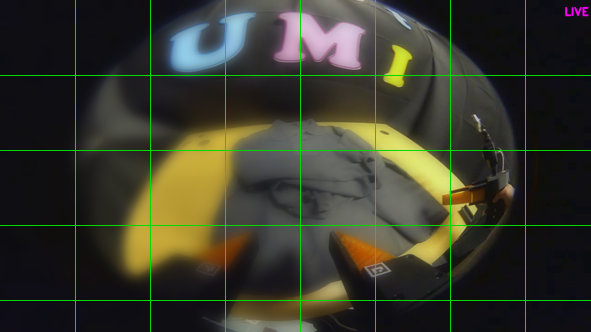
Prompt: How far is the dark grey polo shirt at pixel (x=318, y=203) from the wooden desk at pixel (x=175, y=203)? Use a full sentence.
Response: The segment joining the dark grey polo shirt at pixel (x=318, y=203) and the wooden desk at pixel (x=175, y=203) has a length of 13.1 inches.

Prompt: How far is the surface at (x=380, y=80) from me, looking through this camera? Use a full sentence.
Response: The estimated depth of the surface at (x=380, y=80) from the camera is 18.6 inches.

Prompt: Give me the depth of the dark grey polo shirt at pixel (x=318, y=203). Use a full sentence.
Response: Measured from the camera, the dark grey polo shirt at pixel (x=318, y=203) is 9.8 inches away.

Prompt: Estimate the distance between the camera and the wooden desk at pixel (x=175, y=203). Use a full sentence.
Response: The wooden desk at pixel (x=175, y=203) is at a depth of 10.4 inches.

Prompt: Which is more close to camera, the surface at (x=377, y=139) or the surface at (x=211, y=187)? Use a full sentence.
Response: Weighing the surface at (x=377, y=139) against the surface at (x=211, y=187) for camera distance, the nearer is the surface at (x=211, y=187).

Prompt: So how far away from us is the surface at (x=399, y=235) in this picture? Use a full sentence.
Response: Along the camera's viewing axis, the surface at (x=399, y=235) is 7.8 inches out.

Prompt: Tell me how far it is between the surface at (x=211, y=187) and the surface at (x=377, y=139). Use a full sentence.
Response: The distance separating the surface at (x=211, y=187) and the surface at (x=377, y=139) is roughly 24.8 inches.

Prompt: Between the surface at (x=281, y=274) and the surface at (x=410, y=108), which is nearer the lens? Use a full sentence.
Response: The surface at (x=410, y=108) and the surface at (x=281, y=274) differ in depth, and the closer of them is the surface at (x=281, y=274).

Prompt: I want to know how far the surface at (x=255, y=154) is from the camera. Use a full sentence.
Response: Looking through the camera, the surface at (x=255, y=154) is about 15.5 inches away.

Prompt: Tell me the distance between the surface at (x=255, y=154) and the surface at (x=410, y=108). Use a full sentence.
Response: The 3D distance between the surface at (x=255, y=154) and the surface at (x=410, y=108) comes to 36.1 inches.

